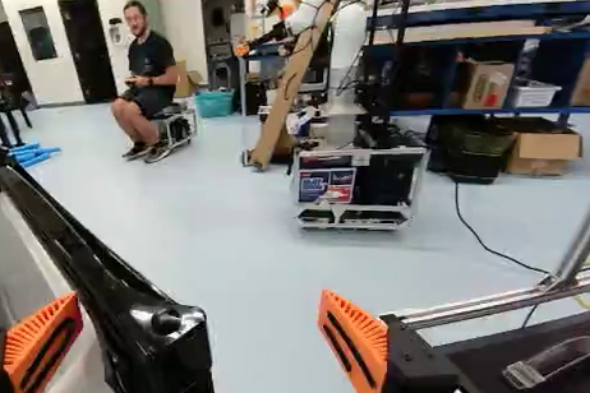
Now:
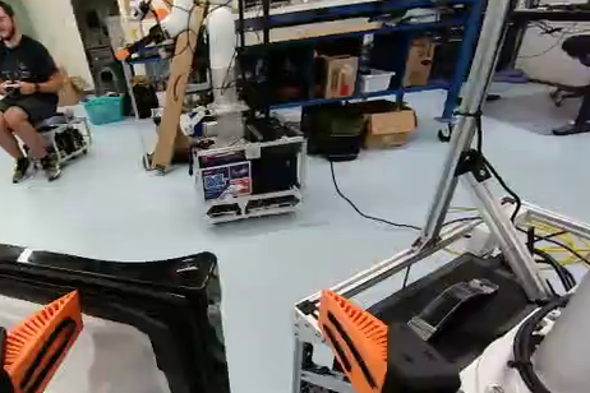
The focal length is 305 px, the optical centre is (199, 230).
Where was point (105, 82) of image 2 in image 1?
[219, 77]
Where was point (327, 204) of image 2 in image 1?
[442, 229]
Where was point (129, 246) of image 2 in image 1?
[215, 235]
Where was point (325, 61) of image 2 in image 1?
[470, 67]
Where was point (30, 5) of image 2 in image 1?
[164, 3]
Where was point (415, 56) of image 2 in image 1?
out of view
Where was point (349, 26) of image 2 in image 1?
[507, 28]
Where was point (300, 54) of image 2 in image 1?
[440, 57]
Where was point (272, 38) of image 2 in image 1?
[408, 38]
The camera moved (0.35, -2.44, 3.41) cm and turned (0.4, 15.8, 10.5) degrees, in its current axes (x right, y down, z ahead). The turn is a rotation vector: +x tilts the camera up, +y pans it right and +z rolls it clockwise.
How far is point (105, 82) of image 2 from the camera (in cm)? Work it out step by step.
Match in image 1: (219, 77)
Lens distortion: small
With the camera's turn undone = (219, 77) rotated by (-0.4, -15.8, -10.5) degrees = (105, 81)
Disparity in y = 81 - 82 = -1 px, too small to triangulate
Depth: about 468.9 cm
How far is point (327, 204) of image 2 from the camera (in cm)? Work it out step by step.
Match in image 1: (442, 229)
Lens distortion: small
With the camera's turn undone = (442, 229) rotated by (-0.4, -15.8, -10.5) degrees = (324, 201)
Disparity in x = 324 - 327 = -3 px, too small to triangulate
Depth: about 177.1 cm
